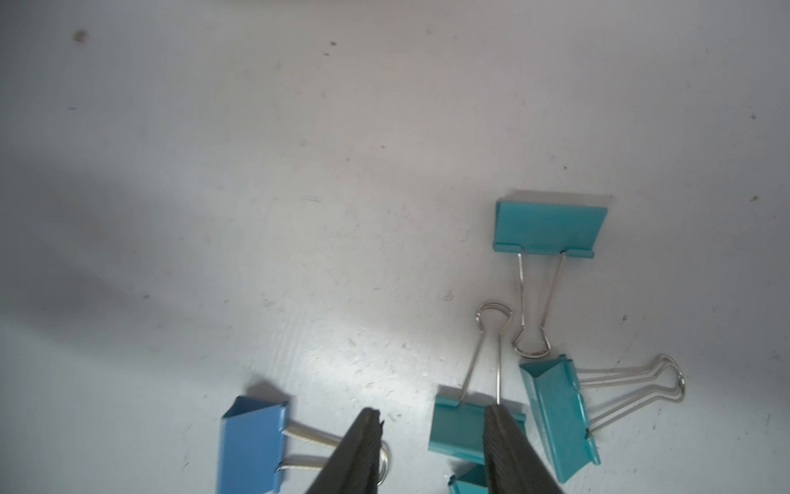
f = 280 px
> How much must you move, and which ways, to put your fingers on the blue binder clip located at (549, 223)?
6.8 centimetres to the right, then 3.8 centimetres up, then 7.0 centimetres forward
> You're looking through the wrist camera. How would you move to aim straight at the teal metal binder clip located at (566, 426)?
7.7 centimetres to the right, then 4.8 centimetres down
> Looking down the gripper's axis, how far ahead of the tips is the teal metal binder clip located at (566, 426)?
2.9 centimetres
